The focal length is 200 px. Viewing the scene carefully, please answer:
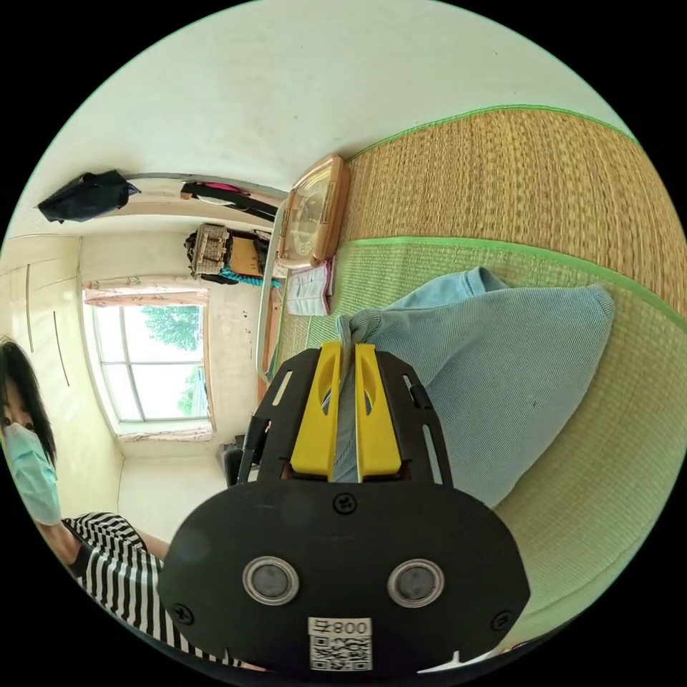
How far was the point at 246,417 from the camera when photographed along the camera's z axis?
378.3 centimetres

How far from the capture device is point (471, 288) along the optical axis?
10.12 inches

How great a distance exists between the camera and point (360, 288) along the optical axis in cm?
49.4

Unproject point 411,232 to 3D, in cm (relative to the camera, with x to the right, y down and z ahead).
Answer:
(13.2, -23.9, 35.7)

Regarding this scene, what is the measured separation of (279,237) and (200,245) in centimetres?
166.8

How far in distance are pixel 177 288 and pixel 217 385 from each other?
188.8 centimetres

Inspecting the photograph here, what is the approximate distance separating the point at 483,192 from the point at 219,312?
350.6 cm

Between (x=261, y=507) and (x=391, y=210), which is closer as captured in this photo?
(x=261, y=507)

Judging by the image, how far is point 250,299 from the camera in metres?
3.086

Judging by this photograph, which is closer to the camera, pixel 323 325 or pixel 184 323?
pixel 323 325

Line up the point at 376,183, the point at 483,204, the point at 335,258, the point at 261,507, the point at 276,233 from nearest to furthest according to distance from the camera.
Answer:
the point at 261,507, the point at 483,204, the point at 376,183, the point at 335,258, the point at 276,233

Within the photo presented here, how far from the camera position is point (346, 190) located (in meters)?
0.502

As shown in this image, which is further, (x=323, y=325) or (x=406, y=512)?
(x=323, y=325)

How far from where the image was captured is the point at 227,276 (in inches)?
86.32

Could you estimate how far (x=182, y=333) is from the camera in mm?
2711

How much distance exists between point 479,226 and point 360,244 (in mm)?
312

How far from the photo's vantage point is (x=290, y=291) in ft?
2.752

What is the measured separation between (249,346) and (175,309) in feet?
4.794

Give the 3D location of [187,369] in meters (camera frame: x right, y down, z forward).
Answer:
(-2.909, 0.365, 2.991)

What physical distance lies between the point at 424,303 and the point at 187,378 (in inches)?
164.30

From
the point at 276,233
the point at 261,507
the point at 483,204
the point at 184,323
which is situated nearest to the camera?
the point at 261,507

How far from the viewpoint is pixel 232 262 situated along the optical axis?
81.15 inches

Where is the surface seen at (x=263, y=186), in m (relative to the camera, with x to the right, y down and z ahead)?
(-0.440, -0.866, 0.801)
